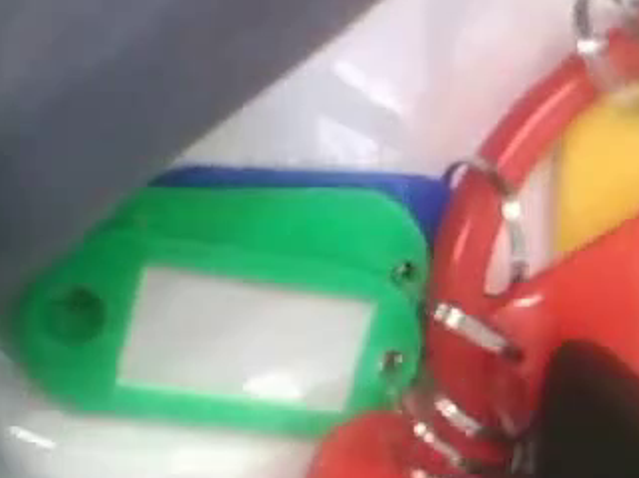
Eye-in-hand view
Find the distance between the point at (26, 307) and the camera.
(A) 3 cm (B) 6 cm (C) 10 cm
(C)
Please report the distance between the lens and the point at (219, 265).
(A) 18 cm (B) 10 cm
(B)
Estimate, in the real 3D scene, the distance from the point at (219, 265) to the point at (367, 158). No need to be exact.
2 cm
